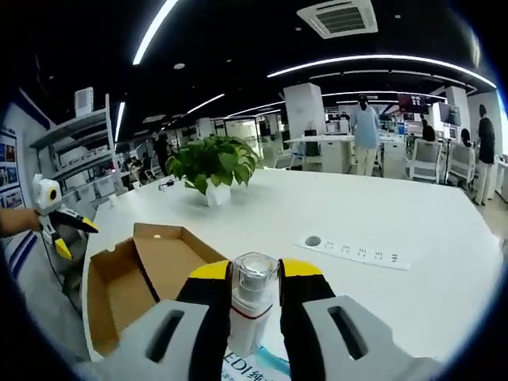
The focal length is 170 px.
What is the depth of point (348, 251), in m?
0.318
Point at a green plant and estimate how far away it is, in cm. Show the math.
Pixel: (209, 163)
Edge pixels: (206, 137), (218, 185)
Size in the image = √((218 − 206)² + (185 − 137)²) = 49 px
Real size ≈ 18.4 cm
Distance from the camera = focal length × real size / size in the image = 170 × 18.4 / 49 = 63.8 cm
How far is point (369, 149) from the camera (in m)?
2.018
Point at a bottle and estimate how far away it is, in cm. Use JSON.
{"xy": [252, 305], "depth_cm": 9.2}
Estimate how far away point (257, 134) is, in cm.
537.4
